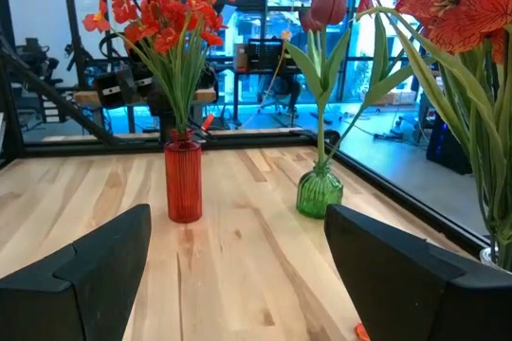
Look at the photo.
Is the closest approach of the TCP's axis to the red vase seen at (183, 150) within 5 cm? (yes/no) No
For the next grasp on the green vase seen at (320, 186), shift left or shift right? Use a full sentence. In the photo, the green vase seen at (320, 186) is found to the right of the gripper.
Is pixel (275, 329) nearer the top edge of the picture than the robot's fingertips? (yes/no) No.
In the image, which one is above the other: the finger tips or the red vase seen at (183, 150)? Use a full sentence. The red vase seen at (183, 150) appears above the finger tips in the image.
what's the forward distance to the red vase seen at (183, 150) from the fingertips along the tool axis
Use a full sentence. The approach depth from the fingertips to the red vase seen at (183, 150) is about 300 mm.
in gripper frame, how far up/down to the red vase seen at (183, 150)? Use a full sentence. The gripper's vertical error to the red vase seen at (183, 150), expressed in its own frame, is 69 mm down.
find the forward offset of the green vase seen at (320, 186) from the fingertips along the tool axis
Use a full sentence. The forward offset of the green vase seen at (320, 186) from the gripper's fingertips along the tool axis is 310 mm.
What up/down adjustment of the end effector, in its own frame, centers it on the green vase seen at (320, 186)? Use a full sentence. The gripper's vertical error to the green vase seen at (320, 186), expressed in its own frame, is 127 mm down.
